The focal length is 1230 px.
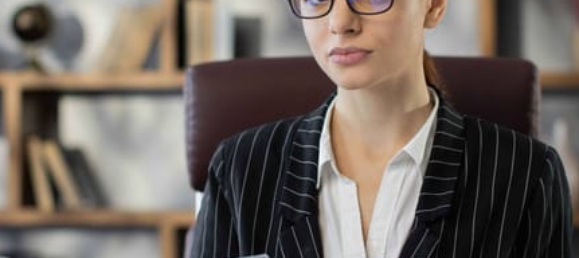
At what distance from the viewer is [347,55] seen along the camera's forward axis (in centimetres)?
151

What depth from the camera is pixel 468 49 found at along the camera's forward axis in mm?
3817

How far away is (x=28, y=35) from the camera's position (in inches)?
148

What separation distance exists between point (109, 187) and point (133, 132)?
191 millimetres

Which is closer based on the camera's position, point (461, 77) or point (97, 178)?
point (461, 77)

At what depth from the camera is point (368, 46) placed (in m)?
1.51

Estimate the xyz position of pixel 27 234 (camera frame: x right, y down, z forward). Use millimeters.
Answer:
(-837, 337, 3919)

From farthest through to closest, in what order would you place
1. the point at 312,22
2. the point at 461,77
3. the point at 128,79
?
1. the point at 128,79
2. the point at 461,77
3. the point at 312,22

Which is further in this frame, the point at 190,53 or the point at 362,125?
the point at 190,53

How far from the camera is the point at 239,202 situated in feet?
5.43

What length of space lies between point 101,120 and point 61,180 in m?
0.28

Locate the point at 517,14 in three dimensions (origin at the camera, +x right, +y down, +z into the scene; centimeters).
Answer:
(71, -36, 382)

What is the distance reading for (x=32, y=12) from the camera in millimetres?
3760

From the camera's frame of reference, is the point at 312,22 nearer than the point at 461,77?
Yes

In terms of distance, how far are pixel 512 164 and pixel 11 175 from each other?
2329 mm

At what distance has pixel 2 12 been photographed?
392 cm

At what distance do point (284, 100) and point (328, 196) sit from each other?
29 cm

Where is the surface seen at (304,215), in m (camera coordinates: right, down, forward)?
(0.02, 0.11, 1.60)

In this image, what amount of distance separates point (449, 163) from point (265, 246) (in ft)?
0.88

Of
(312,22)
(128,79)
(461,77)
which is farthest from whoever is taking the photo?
(128,79)

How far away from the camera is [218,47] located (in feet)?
12.0

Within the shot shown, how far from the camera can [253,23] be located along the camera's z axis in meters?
3.84

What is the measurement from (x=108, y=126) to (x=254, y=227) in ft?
7.63
